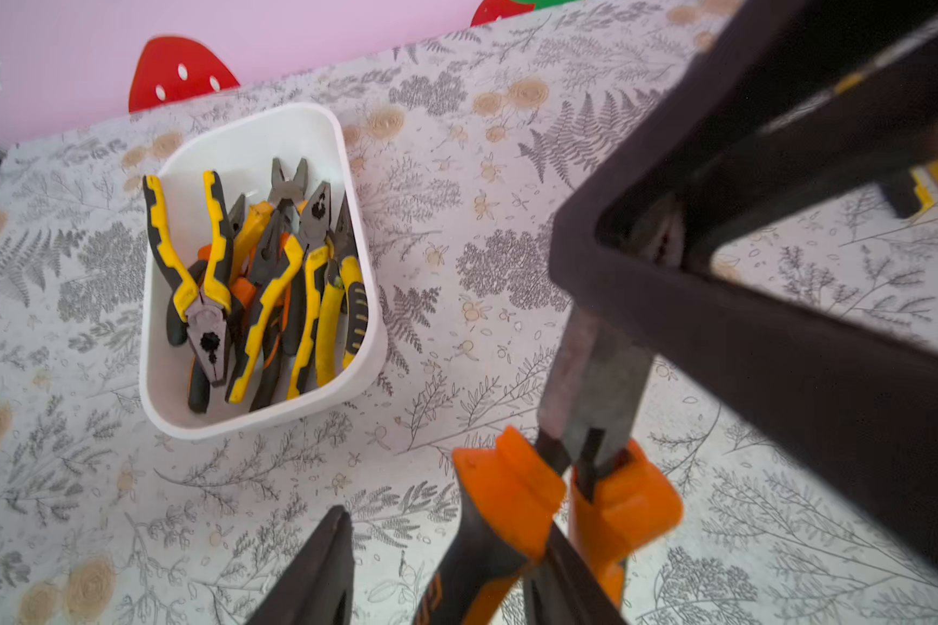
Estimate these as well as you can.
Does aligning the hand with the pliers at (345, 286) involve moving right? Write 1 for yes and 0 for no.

0

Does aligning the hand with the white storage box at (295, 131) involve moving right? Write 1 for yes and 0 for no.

0

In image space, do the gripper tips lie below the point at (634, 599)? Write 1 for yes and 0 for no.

0

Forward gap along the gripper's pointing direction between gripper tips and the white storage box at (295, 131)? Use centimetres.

roughly 28.1 cm

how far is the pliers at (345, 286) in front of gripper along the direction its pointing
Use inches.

roughly 6.9 in

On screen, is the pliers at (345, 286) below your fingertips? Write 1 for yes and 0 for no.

0

